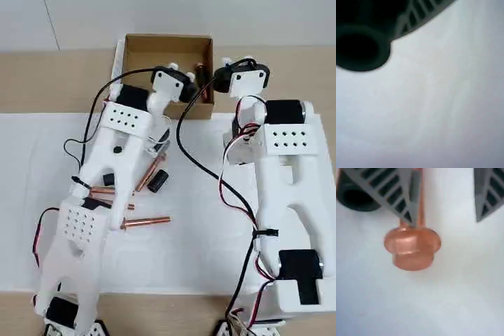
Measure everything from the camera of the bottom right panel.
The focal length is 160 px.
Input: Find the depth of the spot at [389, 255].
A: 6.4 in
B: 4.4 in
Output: A
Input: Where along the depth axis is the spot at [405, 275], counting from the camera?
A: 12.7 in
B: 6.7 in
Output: B
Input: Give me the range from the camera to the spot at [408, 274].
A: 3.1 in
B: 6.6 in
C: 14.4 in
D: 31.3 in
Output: B
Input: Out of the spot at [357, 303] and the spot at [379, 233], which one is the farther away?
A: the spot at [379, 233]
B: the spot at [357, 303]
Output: B
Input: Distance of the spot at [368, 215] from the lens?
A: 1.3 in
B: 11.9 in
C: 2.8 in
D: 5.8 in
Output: D
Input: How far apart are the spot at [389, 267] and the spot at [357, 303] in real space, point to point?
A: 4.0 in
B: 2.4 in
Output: B
